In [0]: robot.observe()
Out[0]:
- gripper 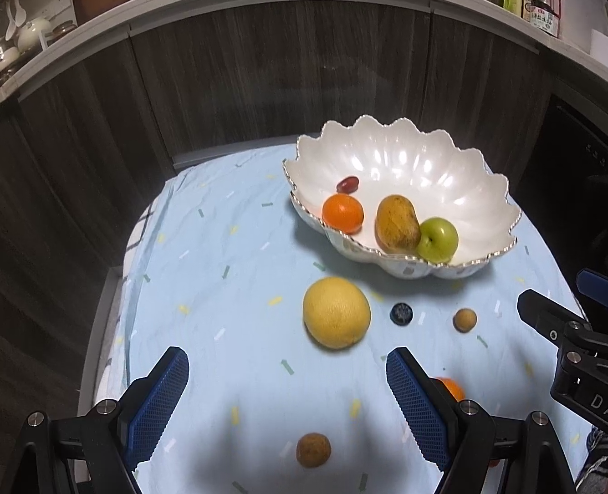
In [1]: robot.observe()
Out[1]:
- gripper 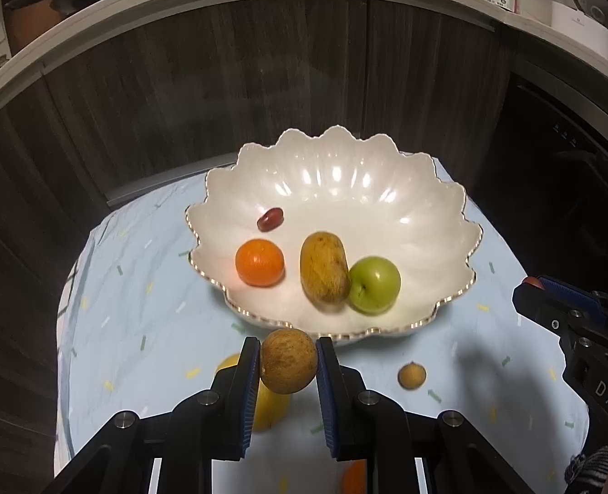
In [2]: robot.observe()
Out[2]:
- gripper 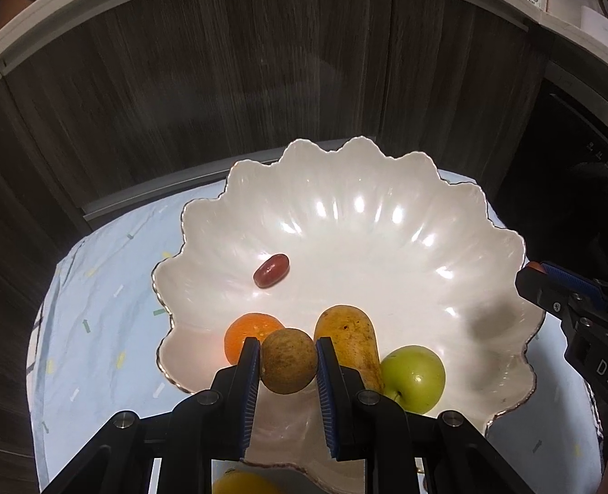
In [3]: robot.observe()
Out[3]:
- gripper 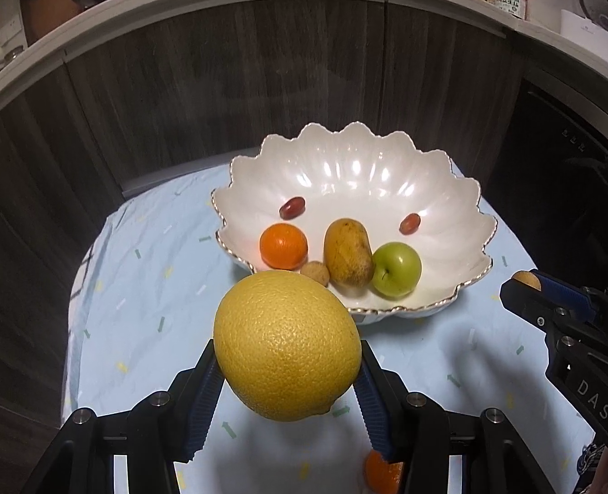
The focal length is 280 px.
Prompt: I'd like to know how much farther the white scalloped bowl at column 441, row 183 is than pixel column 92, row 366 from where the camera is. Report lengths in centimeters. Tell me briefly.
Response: The white scalloped bowl at column 441, row 183 is 10.9 cm farther back.

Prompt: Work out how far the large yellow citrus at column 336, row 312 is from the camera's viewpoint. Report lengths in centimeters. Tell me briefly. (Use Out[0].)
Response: 20.6 cm.

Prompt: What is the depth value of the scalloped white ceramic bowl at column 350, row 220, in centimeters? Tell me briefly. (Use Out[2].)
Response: The scalloped white ceramic bowl at column 350, row 220 sits about 27.0 cm away.

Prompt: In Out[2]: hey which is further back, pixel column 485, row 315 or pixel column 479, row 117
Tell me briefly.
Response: It would be pixel column 479, row 117.

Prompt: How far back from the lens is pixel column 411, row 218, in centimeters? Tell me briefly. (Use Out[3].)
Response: 29.7 cm or so.

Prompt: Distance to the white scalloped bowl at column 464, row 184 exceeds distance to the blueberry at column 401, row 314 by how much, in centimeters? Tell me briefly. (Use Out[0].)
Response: 10.3 cm behind.

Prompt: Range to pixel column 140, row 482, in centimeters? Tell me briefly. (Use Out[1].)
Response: Close to 4.1 cm.

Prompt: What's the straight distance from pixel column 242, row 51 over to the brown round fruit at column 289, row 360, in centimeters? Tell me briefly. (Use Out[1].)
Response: It's about 48.6 cm.

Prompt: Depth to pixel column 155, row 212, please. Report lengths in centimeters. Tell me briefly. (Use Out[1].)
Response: I'd estimate 35.3 cm.

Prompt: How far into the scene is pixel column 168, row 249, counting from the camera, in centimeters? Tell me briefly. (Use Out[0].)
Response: It's roughly 31.0 cm from the lens.

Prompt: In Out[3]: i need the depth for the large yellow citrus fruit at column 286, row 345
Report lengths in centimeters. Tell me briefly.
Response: 8.3 cm, roughly.

